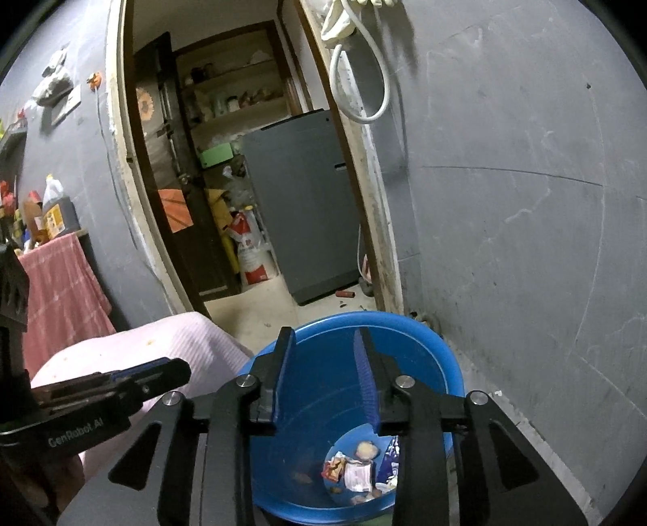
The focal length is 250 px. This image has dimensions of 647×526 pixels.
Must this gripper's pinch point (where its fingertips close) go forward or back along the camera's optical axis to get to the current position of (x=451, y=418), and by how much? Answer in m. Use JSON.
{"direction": "back", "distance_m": 0.065}

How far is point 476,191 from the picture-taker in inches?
17.73

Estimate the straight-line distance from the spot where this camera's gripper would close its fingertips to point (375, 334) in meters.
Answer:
0.205

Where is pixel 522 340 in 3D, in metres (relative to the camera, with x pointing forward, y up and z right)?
(0.408, -0.159, 0.455)

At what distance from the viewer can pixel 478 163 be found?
1.336ft

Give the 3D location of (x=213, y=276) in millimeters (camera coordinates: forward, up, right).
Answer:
(1538, -48, -709)

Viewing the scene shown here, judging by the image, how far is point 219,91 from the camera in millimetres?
1492

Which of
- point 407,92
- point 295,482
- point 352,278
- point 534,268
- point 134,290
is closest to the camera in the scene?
point 295,482

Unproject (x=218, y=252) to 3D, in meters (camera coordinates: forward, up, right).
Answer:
(1.500, 0.109, -0.655)

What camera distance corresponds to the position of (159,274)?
0.669 meters

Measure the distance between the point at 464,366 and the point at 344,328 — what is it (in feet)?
1.898

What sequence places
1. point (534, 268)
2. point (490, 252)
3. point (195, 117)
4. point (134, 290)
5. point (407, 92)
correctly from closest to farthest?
point (534, 268) → point (490, 252) → point (407, 92) → point (134, 290) → point (195, 117)

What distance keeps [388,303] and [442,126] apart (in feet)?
2.106

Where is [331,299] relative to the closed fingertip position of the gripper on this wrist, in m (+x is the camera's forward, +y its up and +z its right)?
(1.100, -0.110, 0.050)

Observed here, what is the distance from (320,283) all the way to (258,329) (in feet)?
1.239

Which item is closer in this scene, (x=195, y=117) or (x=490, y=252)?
(x=490, y=252)

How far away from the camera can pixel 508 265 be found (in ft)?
1.371

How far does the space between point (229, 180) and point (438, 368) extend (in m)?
1.664

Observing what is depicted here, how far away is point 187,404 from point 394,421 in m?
0.070

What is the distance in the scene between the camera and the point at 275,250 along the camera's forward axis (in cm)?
109.8

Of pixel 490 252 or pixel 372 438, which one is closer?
pixel 372 438

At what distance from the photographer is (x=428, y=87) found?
43.2 cm

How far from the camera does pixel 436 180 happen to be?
57.7cm

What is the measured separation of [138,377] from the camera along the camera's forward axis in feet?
0.338

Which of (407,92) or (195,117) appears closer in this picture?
(407,92)

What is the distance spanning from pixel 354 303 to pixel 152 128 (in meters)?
1.623

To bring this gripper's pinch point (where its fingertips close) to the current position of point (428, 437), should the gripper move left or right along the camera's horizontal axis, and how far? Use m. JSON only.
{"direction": "right", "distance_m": 0.028}
